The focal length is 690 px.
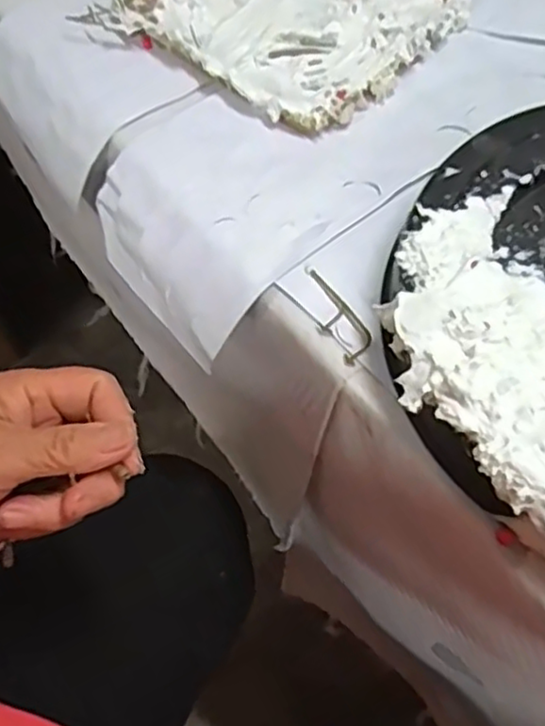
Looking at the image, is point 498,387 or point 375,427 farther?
point 375,427

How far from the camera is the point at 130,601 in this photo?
508 mm

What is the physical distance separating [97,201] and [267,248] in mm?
137

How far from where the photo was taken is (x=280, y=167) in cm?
44.8

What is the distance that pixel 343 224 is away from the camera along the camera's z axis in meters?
0.423

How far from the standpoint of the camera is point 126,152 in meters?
0.464

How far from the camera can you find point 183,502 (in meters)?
0.562

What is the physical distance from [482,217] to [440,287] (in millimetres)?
58

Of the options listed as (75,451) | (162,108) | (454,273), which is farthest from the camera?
(162,108)

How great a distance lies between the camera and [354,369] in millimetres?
378

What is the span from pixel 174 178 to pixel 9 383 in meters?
0.194

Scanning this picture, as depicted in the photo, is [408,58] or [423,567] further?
[408,58]

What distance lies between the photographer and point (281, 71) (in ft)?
1.617

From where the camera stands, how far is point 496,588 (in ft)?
1.135

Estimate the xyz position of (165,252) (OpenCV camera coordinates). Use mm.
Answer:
(-67, -67, 436)

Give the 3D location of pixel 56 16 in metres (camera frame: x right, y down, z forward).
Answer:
(-0.150, -0.238, 0.498)

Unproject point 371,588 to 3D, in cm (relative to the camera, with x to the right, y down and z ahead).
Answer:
(7.8, 17.8, 53.0)

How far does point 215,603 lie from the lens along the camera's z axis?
52.2 cm

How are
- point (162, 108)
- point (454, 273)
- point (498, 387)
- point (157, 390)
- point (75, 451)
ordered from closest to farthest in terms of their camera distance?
point (75, 451), point (498, 387), point (454, 273), point (162, 108), point (157, 390)

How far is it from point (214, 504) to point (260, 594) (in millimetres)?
482

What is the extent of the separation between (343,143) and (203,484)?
28.6 centimetres

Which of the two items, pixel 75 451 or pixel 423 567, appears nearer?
pixel 75 451

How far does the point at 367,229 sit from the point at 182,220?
0.368ft
